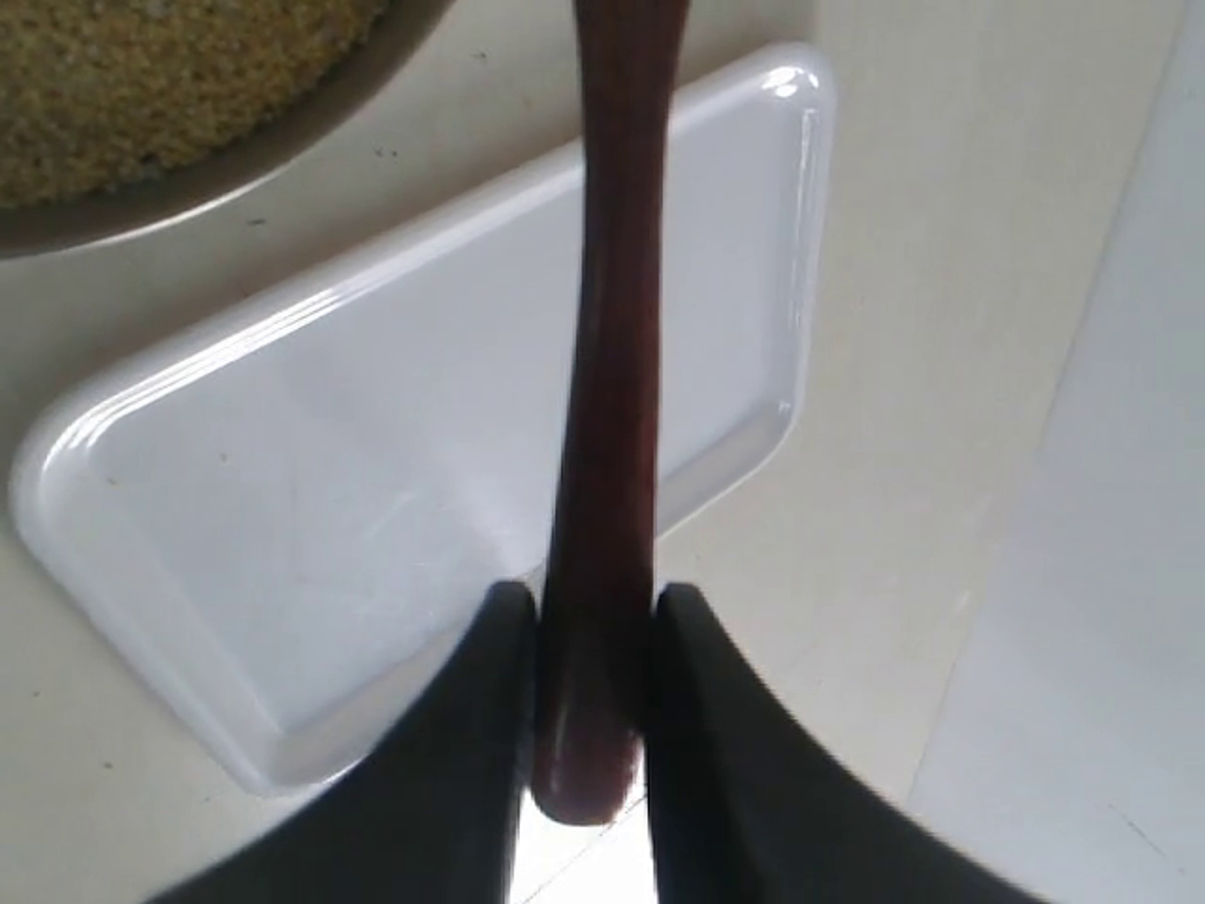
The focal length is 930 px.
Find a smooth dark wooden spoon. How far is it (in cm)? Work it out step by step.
Pixel: (629, 38)
Opposite edges: (569, 408), (657, 414)
Span in the image = √((657 − 569)² + (414 − 408)²) = 88 px
Actual span ≈ 1.0 cm
Distance = focal length × actual span / span in the image = 930 × 1.0 / 88 = 10.6 cm
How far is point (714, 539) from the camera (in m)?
0.449
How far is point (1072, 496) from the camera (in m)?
0.676
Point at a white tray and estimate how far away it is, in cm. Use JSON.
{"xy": [283, 503], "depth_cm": 26.4}
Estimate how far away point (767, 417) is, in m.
0.407
